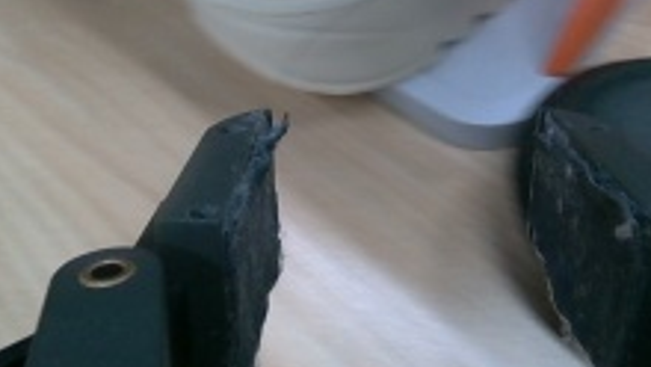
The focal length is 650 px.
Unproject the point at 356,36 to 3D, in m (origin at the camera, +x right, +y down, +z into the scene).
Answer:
(0.009, -0.039, 0.170)

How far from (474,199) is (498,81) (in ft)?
0.121

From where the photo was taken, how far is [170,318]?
0.222ft

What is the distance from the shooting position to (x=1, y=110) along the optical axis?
0.753 ft

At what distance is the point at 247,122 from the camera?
0.321ft

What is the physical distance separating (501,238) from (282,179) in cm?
6.7

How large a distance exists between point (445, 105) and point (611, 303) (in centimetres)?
11.7

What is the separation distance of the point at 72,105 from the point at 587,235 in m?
0.191

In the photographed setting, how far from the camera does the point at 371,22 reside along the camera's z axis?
0.168 metres

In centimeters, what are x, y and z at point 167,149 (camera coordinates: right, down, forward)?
(-5.1, -1.1, 21.0)

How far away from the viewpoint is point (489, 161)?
18.9cm

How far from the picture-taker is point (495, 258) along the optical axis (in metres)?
0.174

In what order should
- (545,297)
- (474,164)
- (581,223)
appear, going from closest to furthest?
(581,223), (545,297), (474,164)

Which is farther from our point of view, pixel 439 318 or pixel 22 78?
pixel 22 78

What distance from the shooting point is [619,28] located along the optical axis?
8.12 inches

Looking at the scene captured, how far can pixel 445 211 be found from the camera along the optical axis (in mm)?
184

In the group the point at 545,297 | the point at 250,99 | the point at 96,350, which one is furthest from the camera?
the point at 250,99

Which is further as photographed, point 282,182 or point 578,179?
point 282,182

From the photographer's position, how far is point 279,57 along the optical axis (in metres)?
0.176

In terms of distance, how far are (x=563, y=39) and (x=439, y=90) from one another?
0.127 ft

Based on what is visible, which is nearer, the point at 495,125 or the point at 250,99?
the point at 495,125

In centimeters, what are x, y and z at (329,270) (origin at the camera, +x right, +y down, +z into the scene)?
(0.2, 2.4, 18.0)

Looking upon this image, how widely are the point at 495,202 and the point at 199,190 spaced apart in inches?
4.77
